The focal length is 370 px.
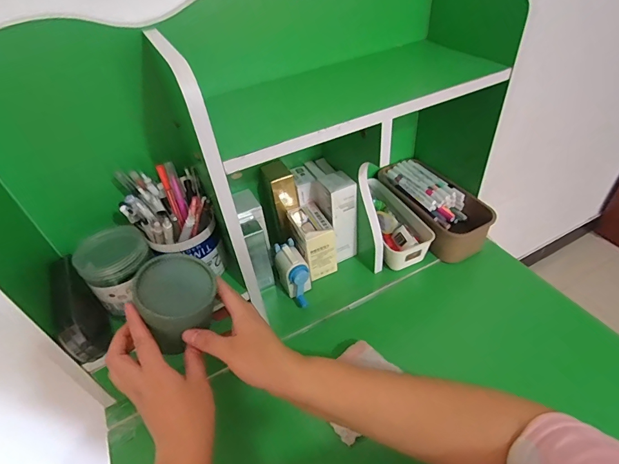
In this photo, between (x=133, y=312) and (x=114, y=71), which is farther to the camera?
(x=114, y=71)

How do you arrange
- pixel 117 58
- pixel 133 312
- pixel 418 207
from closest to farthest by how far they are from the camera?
pixel 133 312, pixel 117 58, pixel 418 207

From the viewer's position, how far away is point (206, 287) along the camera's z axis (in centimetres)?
43.1

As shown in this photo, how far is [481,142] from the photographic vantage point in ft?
2.105

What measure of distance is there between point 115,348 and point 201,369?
0.289 feet

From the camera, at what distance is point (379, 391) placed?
14.52 inches

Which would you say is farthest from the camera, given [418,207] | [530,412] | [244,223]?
[418,207]

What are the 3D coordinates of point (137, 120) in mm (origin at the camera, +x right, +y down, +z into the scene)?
(-230, -150, 510)

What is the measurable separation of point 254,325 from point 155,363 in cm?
10.2

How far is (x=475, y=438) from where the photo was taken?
32.8 centimetres

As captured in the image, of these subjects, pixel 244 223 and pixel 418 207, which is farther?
pixel 418 207

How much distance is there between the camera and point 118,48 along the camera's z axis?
0.453 metres

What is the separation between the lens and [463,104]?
62.7cm

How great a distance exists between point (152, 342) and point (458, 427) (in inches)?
12.18

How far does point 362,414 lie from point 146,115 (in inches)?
17.84

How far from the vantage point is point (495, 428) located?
0.323 metres

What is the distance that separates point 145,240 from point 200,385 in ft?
0.692

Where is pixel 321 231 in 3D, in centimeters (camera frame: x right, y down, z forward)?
(2.0, -0.1, 59.9)

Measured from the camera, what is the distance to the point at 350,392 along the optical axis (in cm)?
37.3

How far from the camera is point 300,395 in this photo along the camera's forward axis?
37.5 cm

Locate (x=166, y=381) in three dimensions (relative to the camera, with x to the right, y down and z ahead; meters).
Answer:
(-0.140, 0.147, 0.366)

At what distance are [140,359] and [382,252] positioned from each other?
399 mm

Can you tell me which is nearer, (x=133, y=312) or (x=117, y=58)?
(x=133, y=312)
